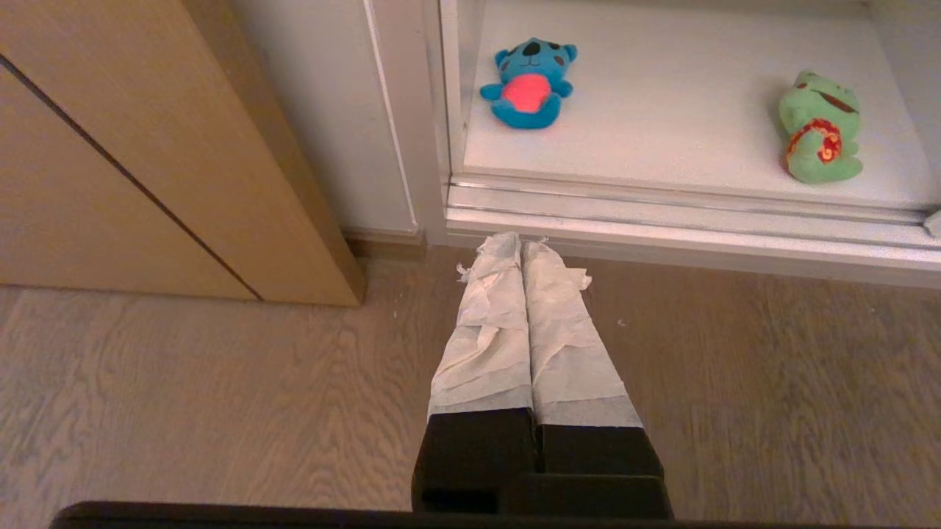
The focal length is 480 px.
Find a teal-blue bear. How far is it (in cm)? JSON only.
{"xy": [528, 84], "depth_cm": 74.3}
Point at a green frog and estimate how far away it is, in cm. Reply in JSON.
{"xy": [817, 126], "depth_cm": 70.8}
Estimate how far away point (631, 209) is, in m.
0.740
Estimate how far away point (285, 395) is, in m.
0.687
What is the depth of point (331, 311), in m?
0.739
